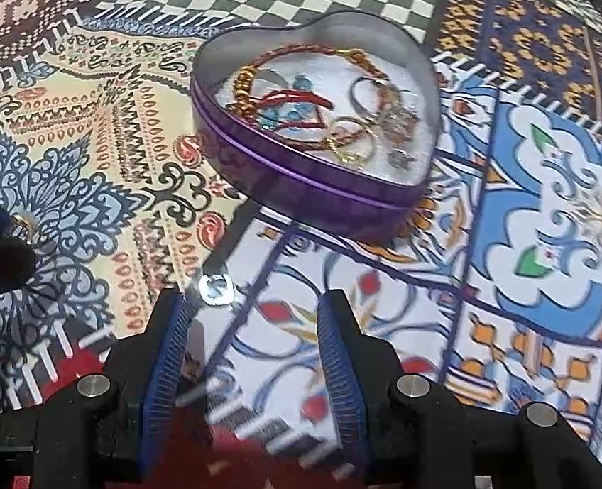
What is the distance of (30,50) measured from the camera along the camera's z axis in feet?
0.693

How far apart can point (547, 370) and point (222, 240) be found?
5.00 inches

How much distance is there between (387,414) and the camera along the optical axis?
78 millimetres

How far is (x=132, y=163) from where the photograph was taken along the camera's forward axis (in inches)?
6.48

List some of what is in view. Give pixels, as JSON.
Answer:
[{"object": "small silver ring", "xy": [215, 289]}]

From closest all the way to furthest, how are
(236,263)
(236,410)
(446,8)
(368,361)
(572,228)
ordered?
(368,361) < (236,410) < (236,263) < (572,228) < (446,8)

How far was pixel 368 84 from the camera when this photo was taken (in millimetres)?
171

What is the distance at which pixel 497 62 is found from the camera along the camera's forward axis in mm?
219

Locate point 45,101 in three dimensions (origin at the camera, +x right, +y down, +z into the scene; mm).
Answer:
(-130, -72, 188)

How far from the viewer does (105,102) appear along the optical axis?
18.7 centimetres

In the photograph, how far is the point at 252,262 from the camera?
149 mm

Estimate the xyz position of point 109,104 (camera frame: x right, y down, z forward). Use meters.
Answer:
(-0.088, -0.064, 0.182)

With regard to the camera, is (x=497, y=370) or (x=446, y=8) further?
(x=446, y=8)

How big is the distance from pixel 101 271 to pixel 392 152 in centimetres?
11.2

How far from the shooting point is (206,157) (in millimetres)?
171

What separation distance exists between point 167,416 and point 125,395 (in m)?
0.013

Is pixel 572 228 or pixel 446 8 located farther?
pixel 446 8
